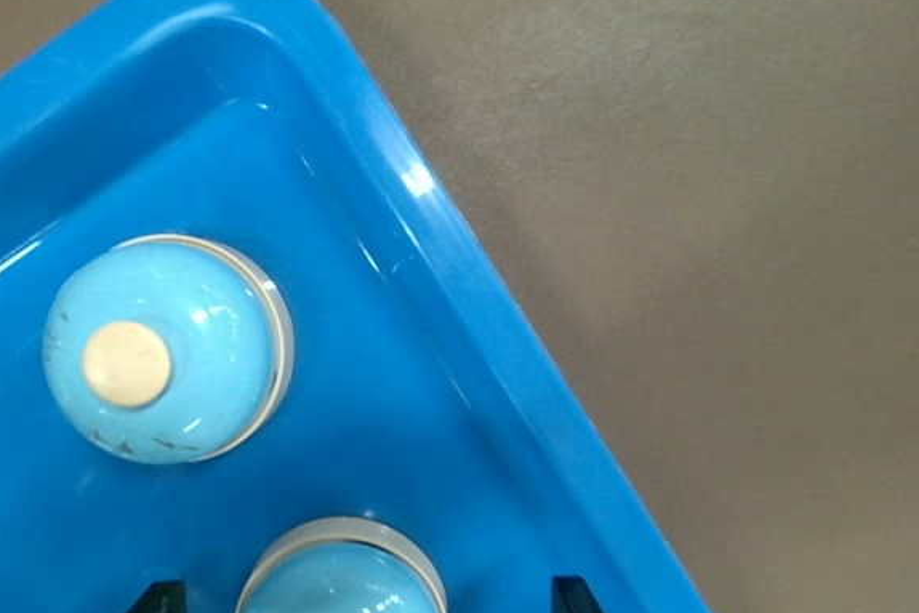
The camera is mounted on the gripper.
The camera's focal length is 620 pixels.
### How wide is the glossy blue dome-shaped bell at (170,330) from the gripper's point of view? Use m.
Around 0.06 m.

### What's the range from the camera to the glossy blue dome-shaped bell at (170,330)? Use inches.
Around 6 in.

